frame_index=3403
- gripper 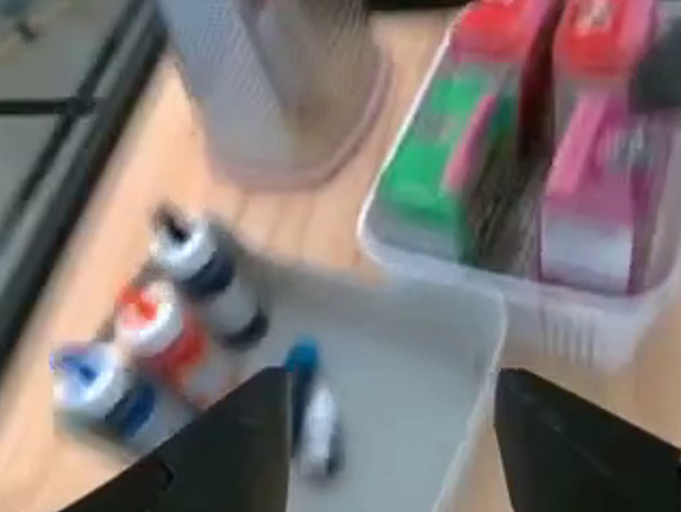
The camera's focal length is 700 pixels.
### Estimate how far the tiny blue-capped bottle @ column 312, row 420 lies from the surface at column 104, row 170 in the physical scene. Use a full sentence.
The actual distance between the surface at column 104, row 170 and the tiny blue-capped bottle @ column 312, row 420 is close to 29.0 centimetres.

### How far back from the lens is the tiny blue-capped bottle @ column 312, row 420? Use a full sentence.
The estimated depth of the tiny blue-capped bottle @ column 312, row 420 from the camera is 37.7 centimetres.

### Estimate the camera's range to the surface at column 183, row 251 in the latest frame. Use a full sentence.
The surface at column 183, row 251 in the latest frame lies at roughly 35.3 centimetres from the camera.

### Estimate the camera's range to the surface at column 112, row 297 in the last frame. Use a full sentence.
Seen from the camera, the surface at column 112, row 297 in the last frame lies at a depth of 47.4 centimetres.

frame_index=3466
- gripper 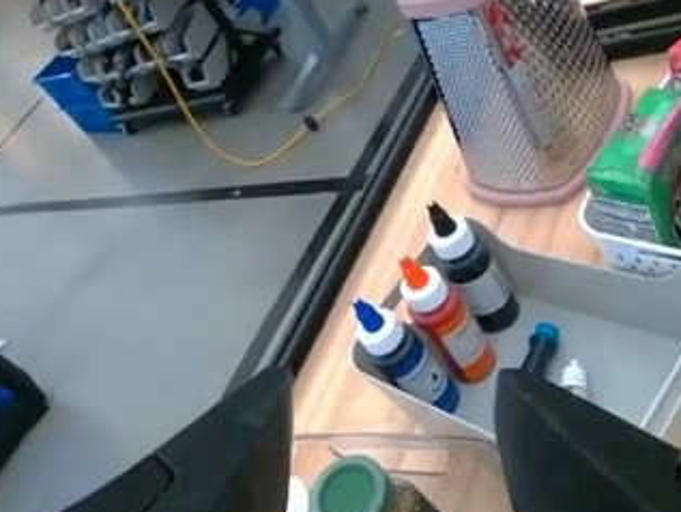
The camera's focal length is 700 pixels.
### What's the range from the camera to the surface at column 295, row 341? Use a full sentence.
The surface at column 295, row 341 has a depth from the camera of 60.1 centimetres.

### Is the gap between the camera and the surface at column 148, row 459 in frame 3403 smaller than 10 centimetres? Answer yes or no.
yes

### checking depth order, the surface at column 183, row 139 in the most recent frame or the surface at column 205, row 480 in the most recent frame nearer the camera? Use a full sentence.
Depth-wise, of the surface at column 183, row 139 in the most recent frame and the surface at column 205, row 480 in the most recent frame, the nearer is the surface at column 205, row 480 in the most recent frame.

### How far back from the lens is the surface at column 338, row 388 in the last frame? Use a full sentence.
Looking through the camera, the surface at column 338, row 388 in the last frame is about 55.9 centimetres away.

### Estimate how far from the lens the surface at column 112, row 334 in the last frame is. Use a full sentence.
The depth of the surface at column 112, row 334 in the last frame is 250.0 centimetres.

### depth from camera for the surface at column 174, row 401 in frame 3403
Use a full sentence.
The distance from the camera to the surface at column 174, row 401 in frame 3403 is 36.7 centimetres.

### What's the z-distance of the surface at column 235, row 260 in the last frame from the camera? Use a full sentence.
The surface at column 235, row 260 in the last frame sits 242.2 centimetres from the camera.

